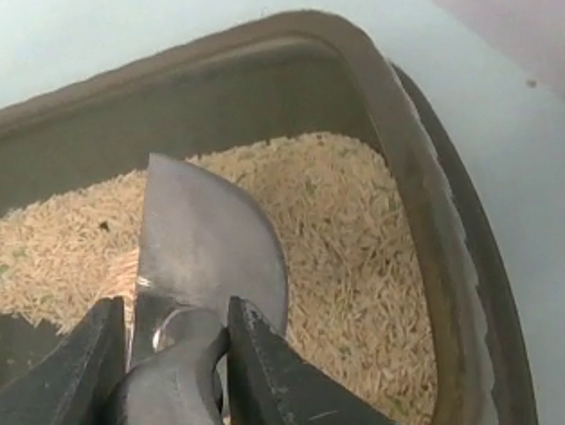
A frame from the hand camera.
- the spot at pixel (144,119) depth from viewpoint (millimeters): 376
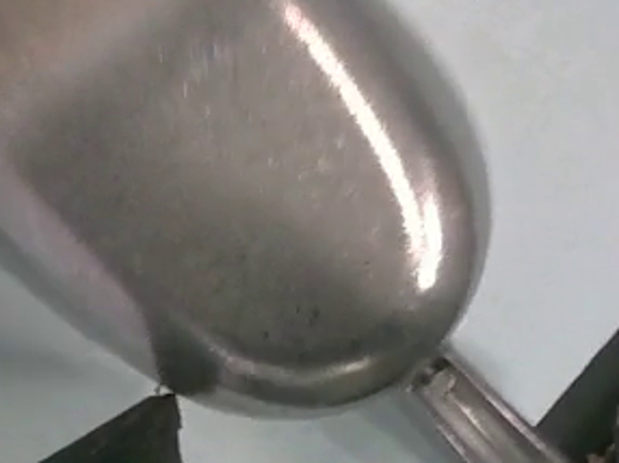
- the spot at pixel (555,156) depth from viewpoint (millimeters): 173
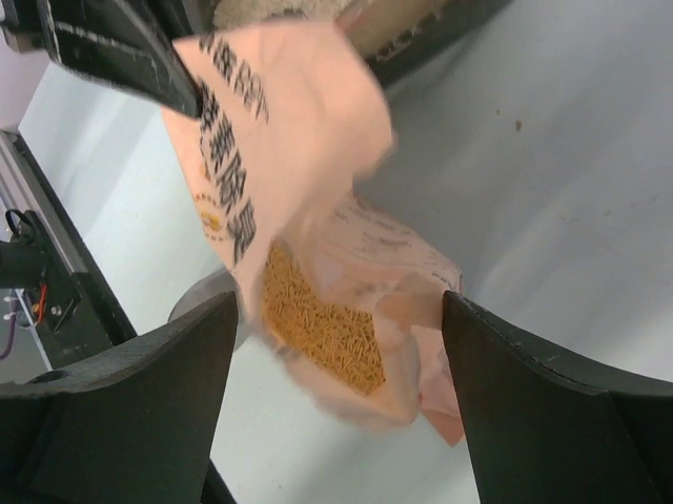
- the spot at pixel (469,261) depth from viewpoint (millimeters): 319
